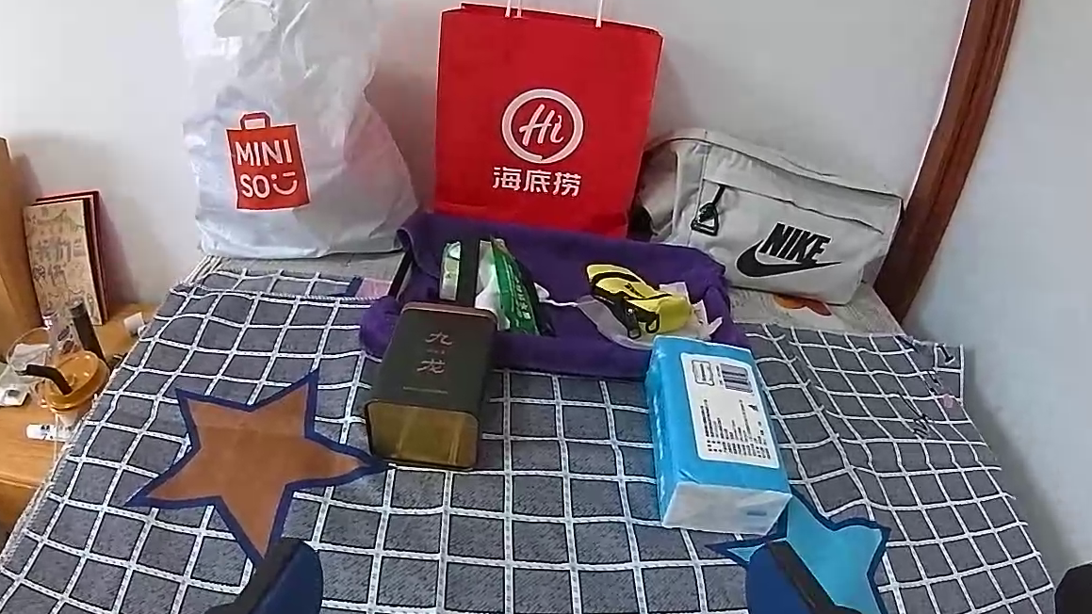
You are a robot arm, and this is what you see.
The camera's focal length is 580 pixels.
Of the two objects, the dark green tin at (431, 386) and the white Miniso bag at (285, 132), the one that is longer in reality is the white Miniso bag.
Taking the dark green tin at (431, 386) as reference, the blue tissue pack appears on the right side in the photo.
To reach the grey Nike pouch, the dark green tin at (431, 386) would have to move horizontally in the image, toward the right.
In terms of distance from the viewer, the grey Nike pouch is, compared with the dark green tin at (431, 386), farther.
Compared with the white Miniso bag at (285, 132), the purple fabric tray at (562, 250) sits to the right in the photo.
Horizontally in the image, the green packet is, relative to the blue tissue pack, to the left.
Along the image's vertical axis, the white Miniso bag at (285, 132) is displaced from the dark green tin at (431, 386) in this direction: up.
